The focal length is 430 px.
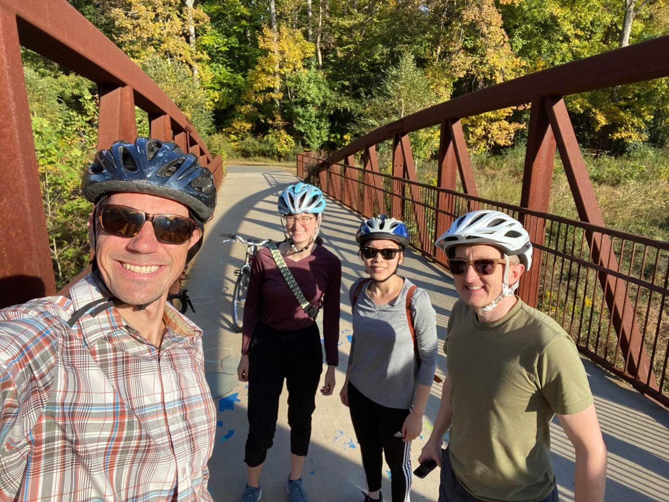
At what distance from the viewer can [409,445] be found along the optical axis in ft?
7.57

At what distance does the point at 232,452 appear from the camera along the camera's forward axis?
3.03 m

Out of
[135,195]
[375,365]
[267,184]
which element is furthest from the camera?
[267,184]

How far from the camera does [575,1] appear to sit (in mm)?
26734

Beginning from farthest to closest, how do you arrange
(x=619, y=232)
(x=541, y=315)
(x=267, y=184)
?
(x=267, y=184) > (x=619, y=232) > (x=541, y=315)

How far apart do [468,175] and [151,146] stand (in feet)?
19.5

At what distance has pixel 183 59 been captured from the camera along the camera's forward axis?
30.7m

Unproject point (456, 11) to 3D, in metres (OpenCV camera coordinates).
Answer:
(7.21, -14.08, 25.17)

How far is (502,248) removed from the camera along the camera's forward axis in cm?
171

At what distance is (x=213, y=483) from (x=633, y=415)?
3.24m

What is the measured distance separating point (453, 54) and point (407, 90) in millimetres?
5254

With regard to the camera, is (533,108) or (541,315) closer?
(541,315)

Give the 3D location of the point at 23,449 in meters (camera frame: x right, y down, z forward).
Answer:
(-0.69, 0.44, 0.95)

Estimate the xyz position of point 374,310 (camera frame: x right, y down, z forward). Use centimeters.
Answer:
(22, 32, 233)

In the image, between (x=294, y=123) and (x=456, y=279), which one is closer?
(x=456, y=279)

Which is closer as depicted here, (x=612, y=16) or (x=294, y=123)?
(x=612, y=16)

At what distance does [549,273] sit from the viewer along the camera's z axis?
760 cm

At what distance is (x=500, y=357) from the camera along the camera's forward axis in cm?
158

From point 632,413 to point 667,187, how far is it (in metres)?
14.4

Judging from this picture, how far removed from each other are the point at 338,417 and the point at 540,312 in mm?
2294

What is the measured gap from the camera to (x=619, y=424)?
3.32 m

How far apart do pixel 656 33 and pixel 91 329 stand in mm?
34553

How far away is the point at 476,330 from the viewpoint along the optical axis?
1.73 meters
